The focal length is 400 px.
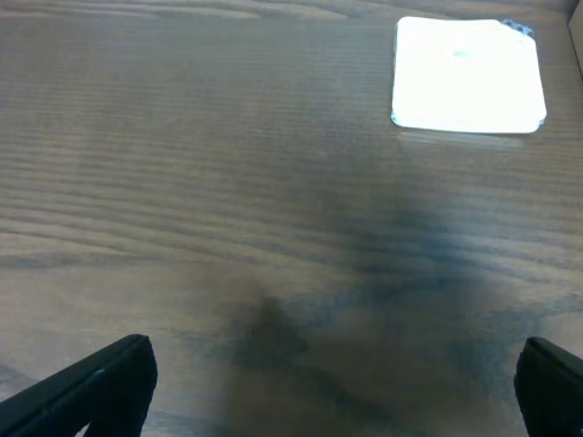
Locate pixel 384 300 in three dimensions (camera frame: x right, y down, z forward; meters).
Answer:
(0.042, 0.037, 0.176)

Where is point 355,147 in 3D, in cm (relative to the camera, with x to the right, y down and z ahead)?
(3.5, -3.9, 21.5)

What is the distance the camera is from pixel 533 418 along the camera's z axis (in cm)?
8.2

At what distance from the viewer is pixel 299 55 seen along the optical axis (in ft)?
0.83

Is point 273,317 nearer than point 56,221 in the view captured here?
Yes

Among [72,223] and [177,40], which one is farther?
[177,40]

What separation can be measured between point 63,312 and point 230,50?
0.18m

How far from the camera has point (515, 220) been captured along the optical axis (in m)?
0.18

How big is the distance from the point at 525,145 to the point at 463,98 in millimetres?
42

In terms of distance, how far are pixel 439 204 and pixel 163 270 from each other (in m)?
0.14

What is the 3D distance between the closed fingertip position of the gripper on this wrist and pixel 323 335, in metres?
0.08

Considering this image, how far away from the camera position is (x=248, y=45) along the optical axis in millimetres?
265

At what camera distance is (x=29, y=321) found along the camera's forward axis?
0.20 meters

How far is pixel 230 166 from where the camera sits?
0.728 feet

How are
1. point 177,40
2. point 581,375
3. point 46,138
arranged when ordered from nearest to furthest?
point 581,375 → point 46,138 → point 177,40

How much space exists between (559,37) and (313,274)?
0.22 meters

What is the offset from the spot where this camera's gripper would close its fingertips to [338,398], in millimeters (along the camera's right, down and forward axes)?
(10, 40, 66)

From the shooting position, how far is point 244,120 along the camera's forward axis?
23.5 cm

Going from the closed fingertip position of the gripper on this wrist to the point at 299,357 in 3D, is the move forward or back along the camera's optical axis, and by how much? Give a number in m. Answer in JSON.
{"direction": "forward", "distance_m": 0.076}

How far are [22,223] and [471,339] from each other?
23.4 centimetres

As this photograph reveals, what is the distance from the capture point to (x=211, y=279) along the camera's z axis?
0.634 feet

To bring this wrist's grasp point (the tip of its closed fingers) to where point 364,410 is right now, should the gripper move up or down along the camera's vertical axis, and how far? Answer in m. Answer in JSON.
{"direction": "down", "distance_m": 0.044}

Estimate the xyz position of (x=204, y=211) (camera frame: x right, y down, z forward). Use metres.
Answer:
(-0.045, -0.004, 0.211)

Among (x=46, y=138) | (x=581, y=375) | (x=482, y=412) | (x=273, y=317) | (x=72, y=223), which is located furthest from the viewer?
(x=46, y=138)

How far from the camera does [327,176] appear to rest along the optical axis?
0.688ft

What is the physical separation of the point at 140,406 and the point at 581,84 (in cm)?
26.5

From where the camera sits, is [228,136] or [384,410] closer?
[384,410]
